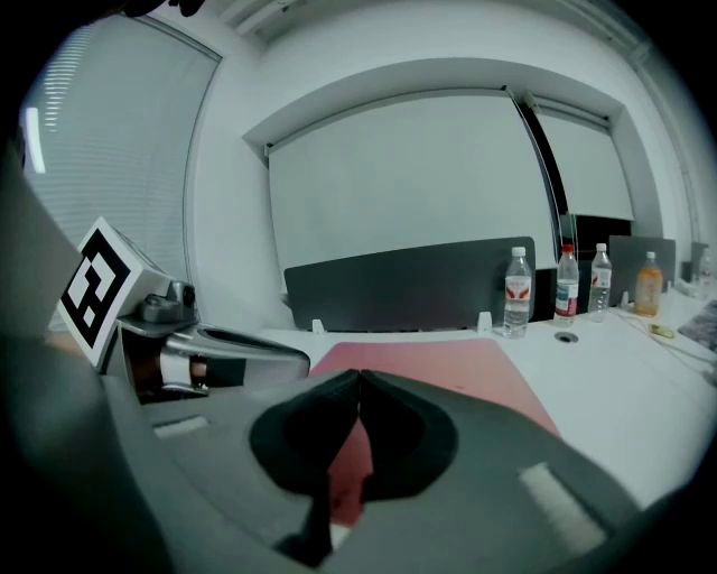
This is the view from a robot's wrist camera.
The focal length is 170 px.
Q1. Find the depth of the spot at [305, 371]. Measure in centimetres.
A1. It's 12.8 centimetres away.

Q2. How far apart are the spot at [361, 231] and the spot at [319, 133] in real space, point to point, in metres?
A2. About 0.538 metres, straight-line.

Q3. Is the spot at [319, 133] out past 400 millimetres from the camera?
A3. Yep.

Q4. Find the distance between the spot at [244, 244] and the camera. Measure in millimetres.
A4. It's 673 millimetres away.

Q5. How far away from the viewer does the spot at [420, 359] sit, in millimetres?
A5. 352 millimetres.

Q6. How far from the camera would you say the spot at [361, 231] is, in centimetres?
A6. It's 66.2 centimetres away.

